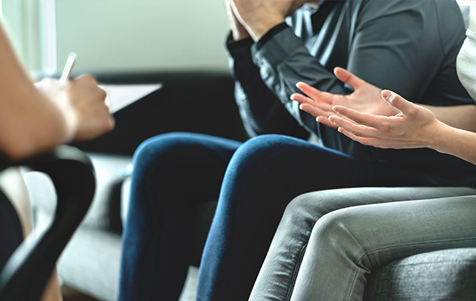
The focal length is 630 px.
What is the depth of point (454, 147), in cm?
87.3
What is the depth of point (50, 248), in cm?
62.1
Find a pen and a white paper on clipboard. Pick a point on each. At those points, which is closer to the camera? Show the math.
Pen: pixel (68, 67), depth ≈ 83.3 cm
White paper on clipboard: pixel (126, 94), depth ≈ 125.4 cm
Compare the depths: 83.3 < 125.4
Answer: pen
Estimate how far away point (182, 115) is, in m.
1.701
